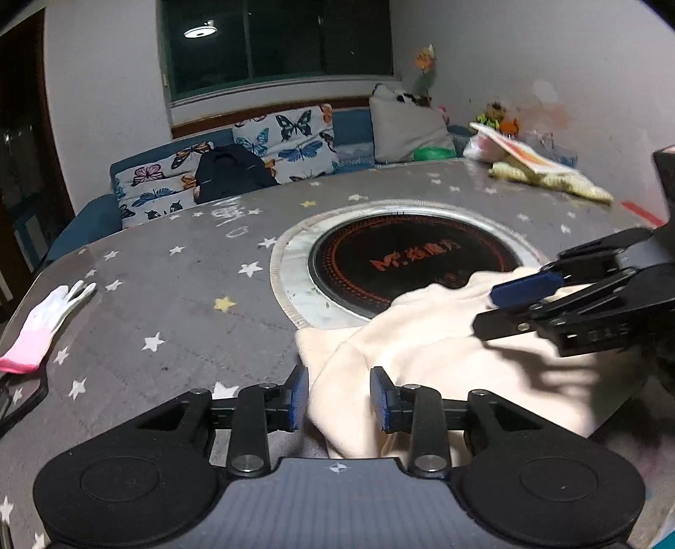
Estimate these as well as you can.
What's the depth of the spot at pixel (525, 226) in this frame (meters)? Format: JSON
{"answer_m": 0.371}

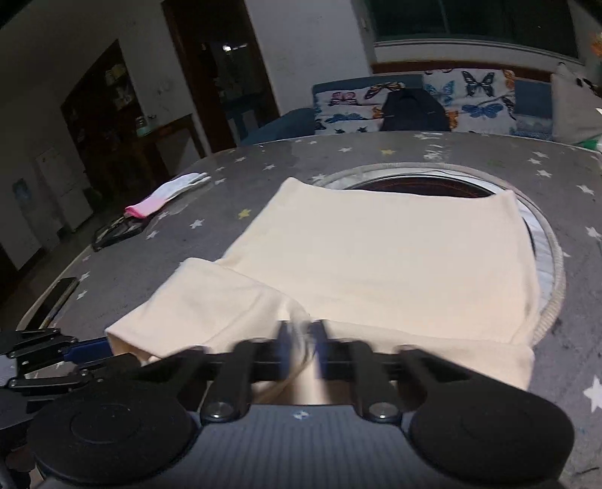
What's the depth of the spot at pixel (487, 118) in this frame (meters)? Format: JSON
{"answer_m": 1.166}

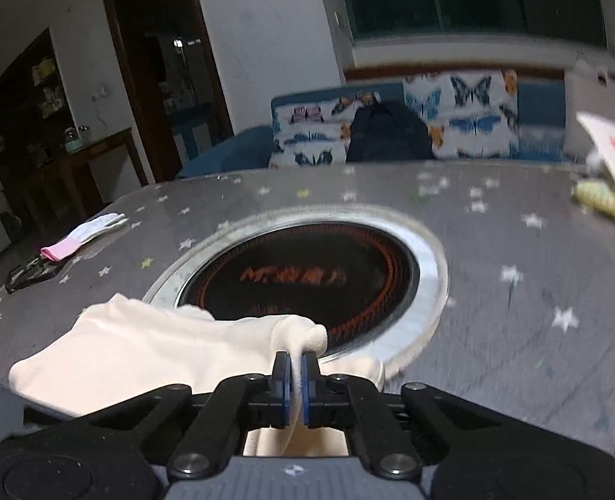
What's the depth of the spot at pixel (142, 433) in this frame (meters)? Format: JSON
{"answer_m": 0.062}

